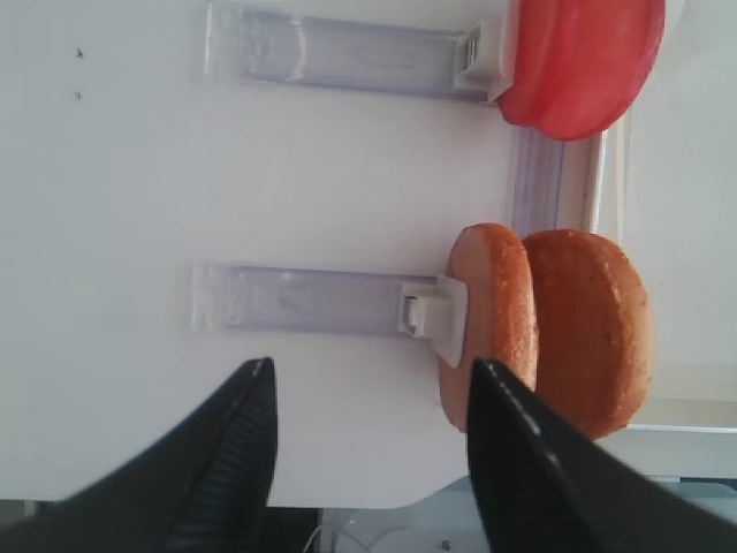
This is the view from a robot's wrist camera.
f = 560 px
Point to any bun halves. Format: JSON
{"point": [564, 335]}

